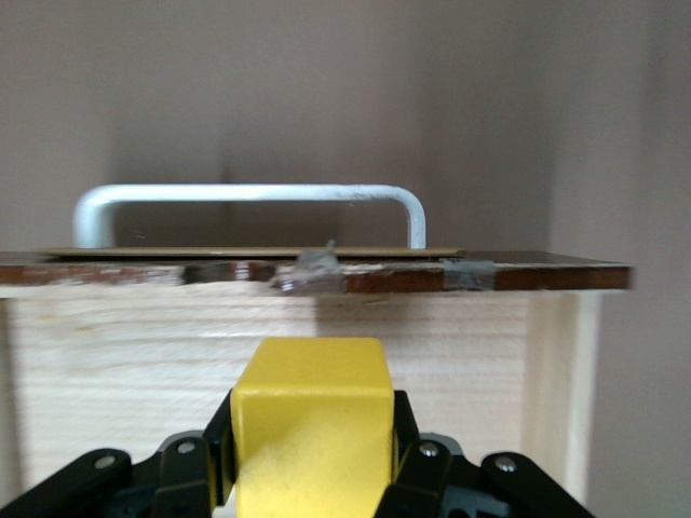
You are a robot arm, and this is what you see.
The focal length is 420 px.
Which is at less depth: pixel (337,71) or the handle located at (249,194)?
the handle located at (249,194)
Where in the image can you see the yellow block?
(314,422)
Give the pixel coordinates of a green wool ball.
I can't spot any green wool ball.
